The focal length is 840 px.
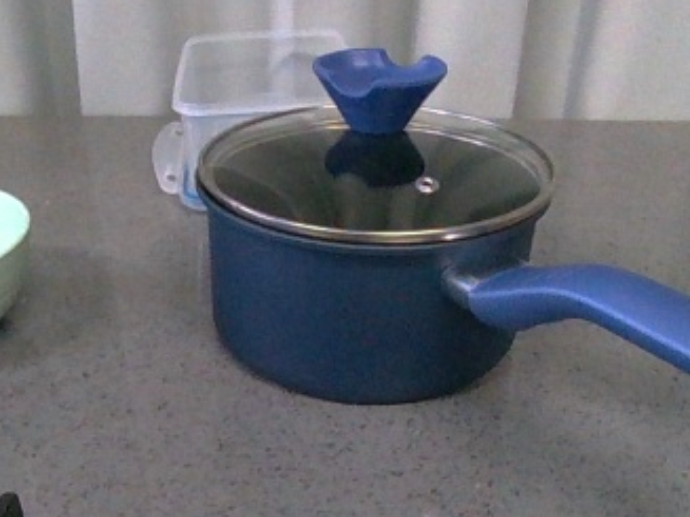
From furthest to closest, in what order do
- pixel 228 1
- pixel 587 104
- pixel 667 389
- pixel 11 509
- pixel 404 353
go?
pixel 587 104
pixel 228 1
pixel 667 389
pixel 404 353
pixel 11 509

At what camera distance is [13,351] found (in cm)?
41.6

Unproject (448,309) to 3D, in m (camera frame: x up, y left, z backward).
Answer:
(-0.022, -0.044, -0.366)

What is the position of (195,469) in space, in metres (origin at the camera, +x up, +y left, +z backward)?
(-0.089, 0.063, -0.344)

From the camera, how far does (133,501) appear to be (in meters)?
0.325

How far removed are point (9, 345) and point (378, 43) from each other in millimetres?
465

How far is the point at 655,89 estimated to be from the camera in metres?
0.796

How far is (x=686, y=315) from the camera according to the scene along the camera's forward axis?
0.284 meters

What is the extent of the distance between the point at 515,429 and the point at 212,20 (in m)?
0.515

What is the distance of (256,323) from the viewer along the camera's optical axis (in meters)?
0.390

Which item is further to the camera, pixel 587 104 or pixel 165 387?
pixel 587 104

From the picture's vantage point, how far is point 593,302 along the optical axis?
29.9cm

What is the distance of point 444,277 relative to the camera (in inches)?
14.06

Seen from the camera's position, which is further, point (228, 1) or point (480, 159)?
point (228, 1)

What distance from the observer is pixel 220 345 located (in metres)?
0.429

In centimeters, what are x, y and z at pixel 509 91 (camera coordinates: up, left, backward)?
(14.9, -14.7, -78.4)

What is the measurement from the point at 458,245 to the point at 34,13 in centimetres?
55.7

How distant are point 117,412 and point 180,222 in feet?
0.691

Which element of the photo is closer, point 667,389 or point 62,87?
point 667,389

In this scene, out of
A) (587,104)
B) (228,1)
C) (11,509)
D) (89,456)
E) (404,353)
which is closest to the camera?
(11,509)

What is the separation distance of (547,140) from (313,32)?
22.2cm

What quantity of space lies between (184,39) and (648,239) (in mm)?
433

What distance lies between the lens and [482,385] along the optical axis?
405 mm
